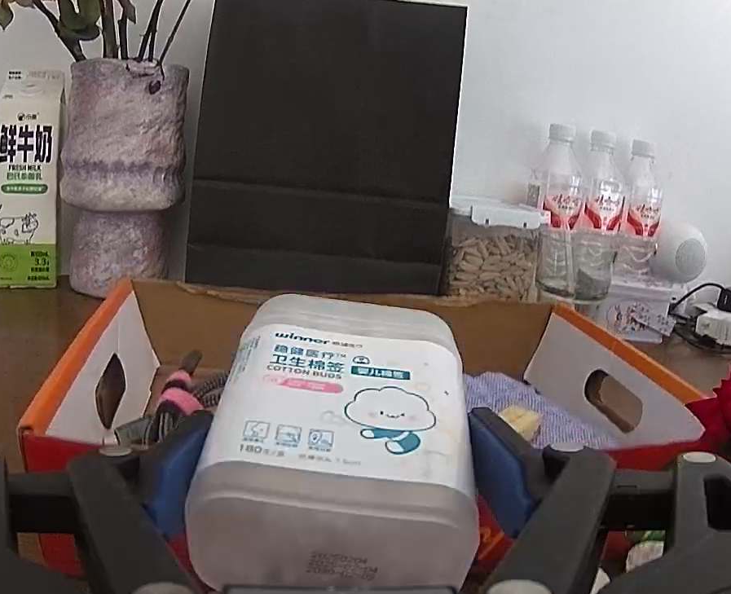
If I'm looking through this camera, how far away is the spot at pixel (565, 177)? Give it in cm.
68.0
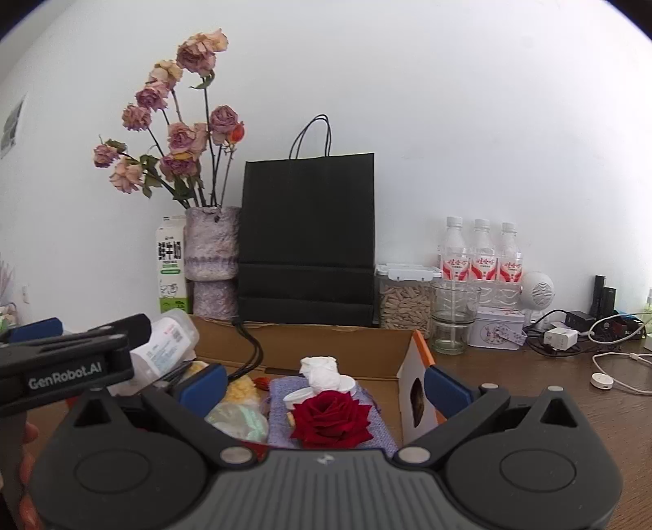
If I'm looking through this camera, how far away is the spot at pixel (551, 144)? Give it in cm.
48.8
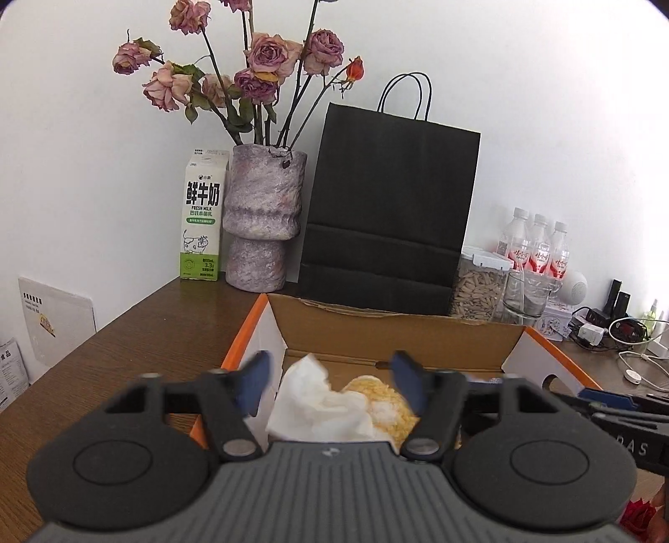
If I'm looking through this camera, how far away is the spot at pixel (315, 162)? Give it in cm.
54.3
